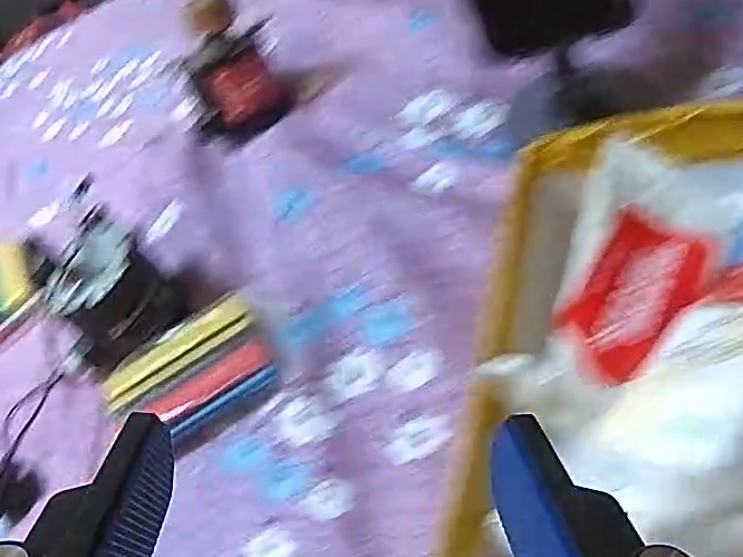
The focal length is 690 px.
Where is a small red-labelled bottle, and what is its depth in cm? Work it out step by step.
Pixel: (232, 66)
Edges: (193, 0), (259, 132)
Size in the image = √((259 − 193)² + (132 − 0)²) = 148 px
Physical size ≈ 9.4 cm
Depth = focal length × physical size ÷ size in the image = 690 × 9.4 ÷ 148 = 43.8 cm
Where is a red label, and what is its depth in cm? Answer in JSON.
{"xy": [627, 275], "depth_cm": 21.1}
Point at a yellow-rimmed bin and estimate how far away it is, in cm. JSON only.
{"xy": [740, 114], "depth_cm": 23.0}
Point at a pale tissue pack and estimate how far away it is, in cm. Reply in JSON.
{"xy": [706, 381], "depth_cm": 15.7}
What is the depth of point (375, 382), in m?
0.279
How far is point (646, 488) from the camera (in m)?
0.157
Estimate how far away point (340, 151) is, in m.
0.389
